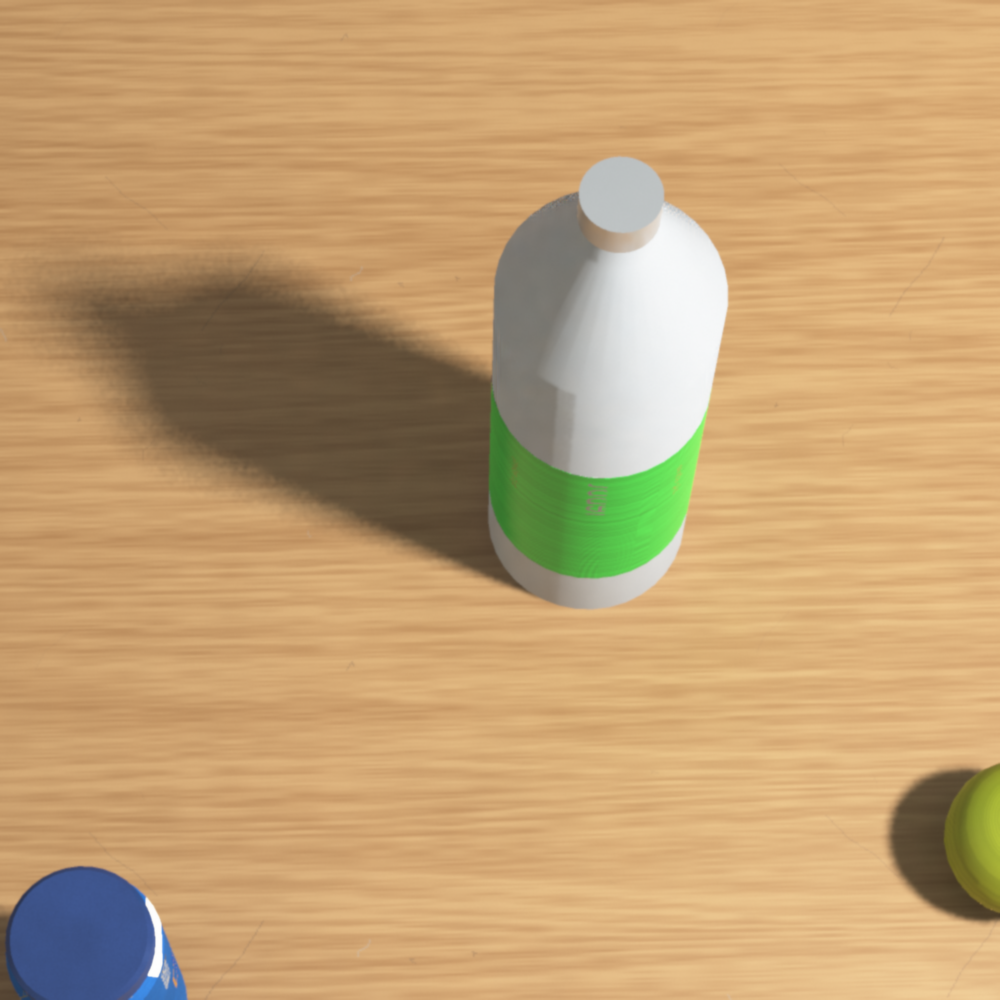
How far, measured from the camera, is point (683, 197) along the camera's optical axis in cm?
137.4

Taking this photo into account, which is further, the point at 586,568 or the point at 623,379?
the point at 586,568

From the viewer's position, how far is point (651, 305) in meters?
1.058

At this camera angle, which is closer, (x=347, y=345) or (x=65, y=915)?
(x=65, y=915)

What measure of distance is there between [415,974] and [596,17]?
47.4 cm

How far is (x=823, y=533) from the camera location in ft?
4.306

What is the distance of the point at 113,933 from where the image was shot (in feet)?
3.643

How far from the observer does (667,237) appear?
105.2 cm

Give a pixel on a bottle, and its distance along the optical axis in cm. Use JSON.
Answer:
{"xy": [600, 386], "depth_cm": 107.8}

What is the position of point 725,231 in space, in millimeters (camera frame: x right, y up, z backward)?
(105, 126, -1368)

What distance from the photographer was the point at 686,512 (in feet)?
4.169

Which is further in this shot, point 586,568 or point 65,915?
point 586,568

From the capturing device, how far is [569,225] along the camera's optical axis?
105.2 cm

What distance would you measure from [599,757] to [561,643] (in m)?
0.055

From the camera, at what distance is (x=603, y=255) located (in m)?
1.038

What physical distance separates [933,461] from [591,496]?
222 millimetres

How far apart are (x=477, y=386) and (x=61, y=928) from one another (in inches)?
13.73

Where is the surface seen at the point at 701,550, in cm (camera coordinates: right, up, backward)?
(9.0, -2.3, -130.9)
